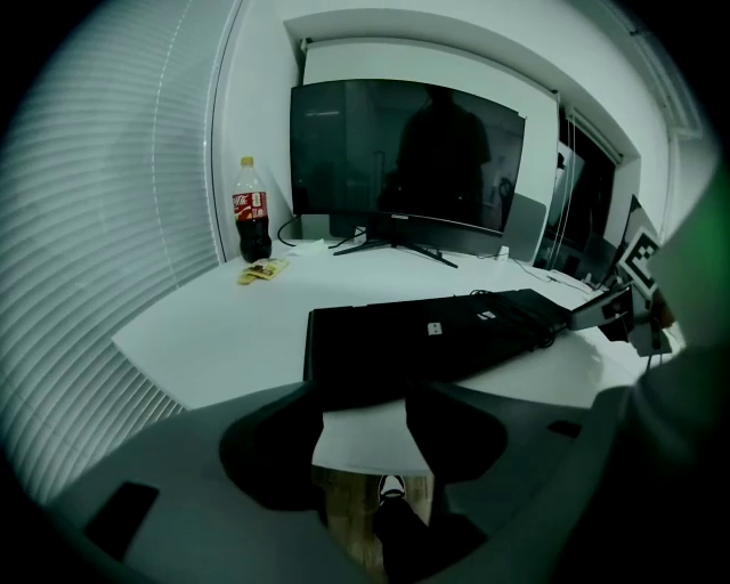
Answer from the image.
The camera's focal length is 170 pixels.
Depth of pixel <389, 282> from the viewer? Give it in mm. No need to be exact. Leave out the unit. 330
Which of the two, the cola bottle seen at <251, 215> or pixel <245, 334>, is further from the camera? cola bottle seen at <251, 215>
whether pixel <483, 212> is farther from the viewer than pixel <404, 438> yes
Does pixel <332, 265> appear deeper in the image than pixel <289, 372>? yes
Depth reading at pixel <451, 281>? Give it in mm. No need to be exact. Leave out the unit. 356
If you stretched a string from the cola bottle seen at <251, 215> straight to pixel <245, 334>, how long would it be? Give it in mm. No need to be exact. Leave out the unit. 296
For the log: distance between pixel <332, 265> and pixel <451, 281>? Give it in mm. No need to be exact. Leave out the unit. 271
